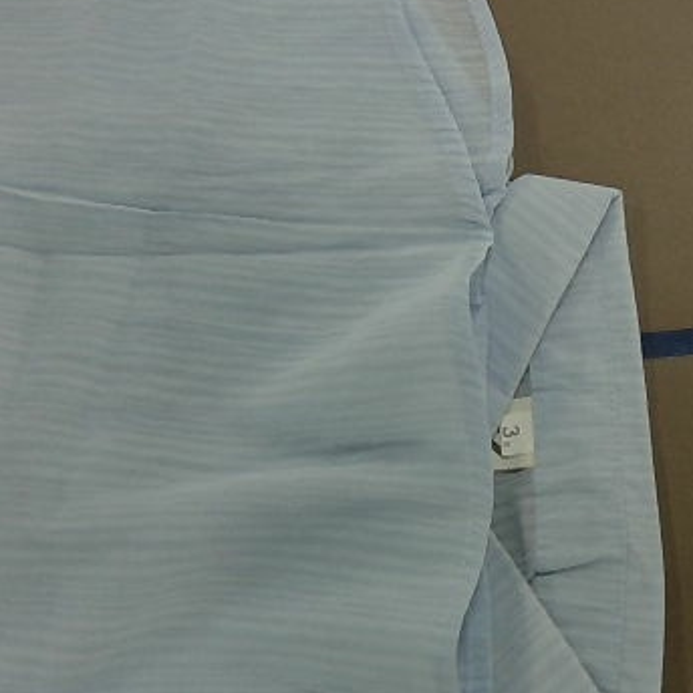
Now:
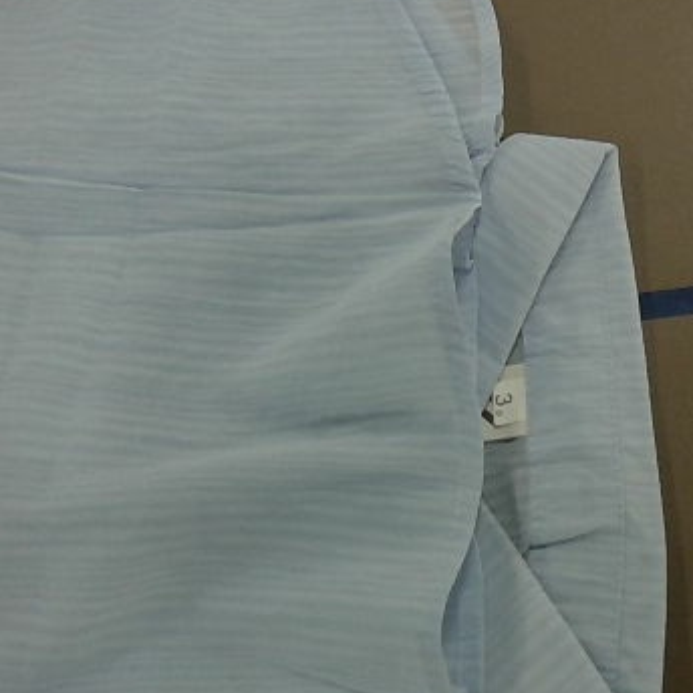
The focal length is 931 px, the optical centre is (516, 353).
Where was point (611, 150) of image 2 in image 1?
[616, 195]
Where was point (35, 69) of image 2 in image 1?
[43, 85]
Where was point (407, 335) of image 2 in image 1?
[420, 367]
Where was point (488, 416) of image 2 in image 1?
[496, 446]
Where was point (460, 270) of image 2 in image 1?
[471, 307]
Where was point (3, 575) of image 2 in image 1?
[14, 591]
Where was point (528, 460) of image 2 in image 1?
[535, 490]
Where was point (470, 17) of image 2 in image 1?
[481, 57]
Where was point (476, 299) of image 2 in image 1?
[486, 333]
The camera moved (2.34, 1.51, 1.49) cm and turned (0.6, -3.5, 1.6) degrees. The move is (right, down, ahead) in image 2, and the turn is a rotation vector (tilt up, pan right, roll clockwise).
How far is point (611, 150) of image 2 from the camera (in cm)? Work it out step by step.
Same point in image 1: (616, 195)
Lens distortion: small
Corrected for the turn = (616, 195) rotated by (-0.6, 3.5, -1.6) degrees = (669, 200)
Disparity in x = 669 - 611 = 58 px
Pixels from centre = 669 - 516 = 153 px
Depth = (focal length * move right - pixels from centre * move ahead) / disparity = (931 * 2.34 - 153 * 1.49) / 58 = (2178.54 - 227.97) / 58 = 1950.57 / 58 = 33.6 cm
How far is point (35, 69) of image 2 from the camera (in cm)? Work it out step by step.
Same point in image 1: (43, 85)
Lens distortion: small
Corrected for the turn = (43, 85) rotated by (-0.6, 3.5, -1.6) degrees = (107, 115)
Disparity in x = 107 - 35 = 72 px
Pixels from centre = 107 - 516 = -409 px
Depth = (focal length * move right - pixels from centre * move ahead) / disparity = (931 * 2.34 - (-409) * 1.49) / 72 = (2178.54 - (-609.41)) / 72 = 2787.95 / 72 = 38.7 cm
